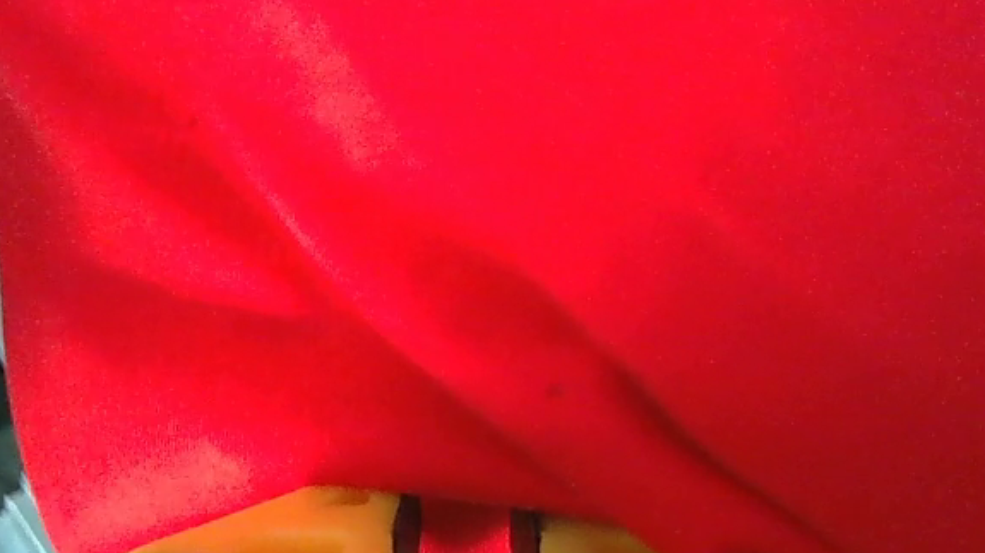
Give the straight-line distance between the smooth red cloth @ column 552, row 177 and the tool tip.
I estimate 0.047 m.
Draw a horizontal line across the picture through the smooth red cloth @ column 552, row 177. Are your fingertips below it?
Yes.
